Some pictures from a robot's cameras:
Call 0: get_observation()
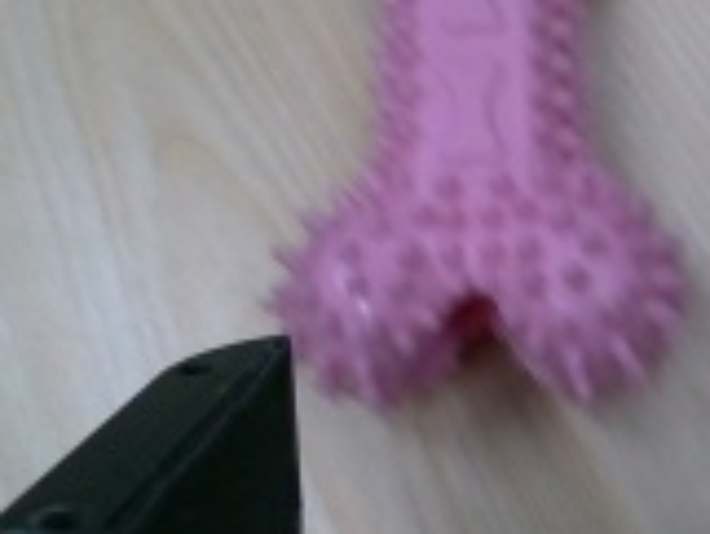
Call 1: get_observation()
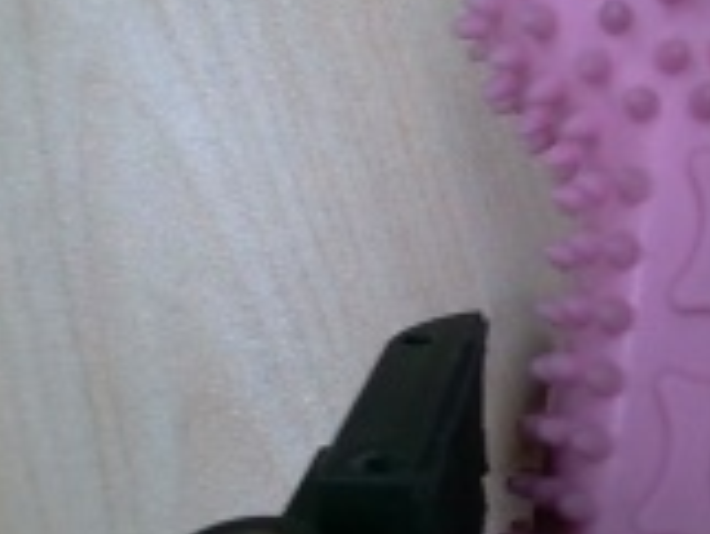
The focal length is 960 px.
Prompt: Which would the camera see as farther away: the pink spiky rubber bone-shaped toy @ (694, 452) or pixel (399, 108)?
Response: Pixel (399, 108).

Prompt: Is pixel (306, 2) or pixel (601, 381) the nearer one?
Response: Pixel (601, 381).

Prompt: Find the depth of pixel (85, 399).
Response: 0.131 meters.

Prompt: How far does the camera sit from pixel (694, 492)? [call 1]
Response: 0.073 meters.

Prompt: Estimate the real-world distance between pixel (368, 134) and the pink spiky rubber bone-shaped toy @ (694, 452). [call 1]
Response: 0.065 meters.

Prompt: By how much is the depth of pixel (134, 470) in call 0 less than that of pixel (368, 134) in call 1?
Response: 0.051 meters.

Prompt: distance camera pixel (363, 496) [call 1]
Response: 0.071 meters.

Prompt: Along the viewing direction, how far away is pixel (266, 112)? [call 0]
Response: 0.178 meters.

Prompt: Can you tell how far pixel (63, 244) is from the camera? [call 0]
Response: 0.179 meters.

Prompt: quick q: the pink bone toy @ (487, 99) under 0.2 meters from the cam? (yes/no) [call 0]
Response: Yes.

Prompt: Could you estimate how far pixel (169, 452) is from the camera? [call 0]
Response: 0.076 meters.

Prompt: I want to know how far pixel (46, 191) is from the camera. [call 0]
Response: 0.183 meters.

